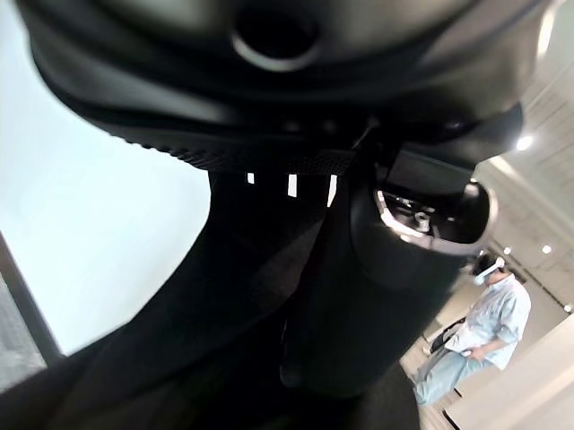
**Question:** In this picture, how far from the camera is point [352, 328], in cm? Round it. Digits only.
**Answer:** 7

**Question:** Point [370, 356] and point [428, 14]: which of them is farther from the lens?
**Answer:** point [370, 356]

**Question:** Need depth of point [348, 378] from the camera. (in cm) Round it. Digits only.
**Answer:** 8

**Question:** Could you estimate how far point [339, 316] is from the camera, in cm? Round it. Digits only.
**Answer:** 7

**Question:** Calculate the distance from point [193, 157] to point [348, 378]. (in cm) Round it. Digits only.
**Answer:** 8

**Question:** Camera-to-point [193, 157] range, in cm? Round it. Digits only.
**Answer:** 7

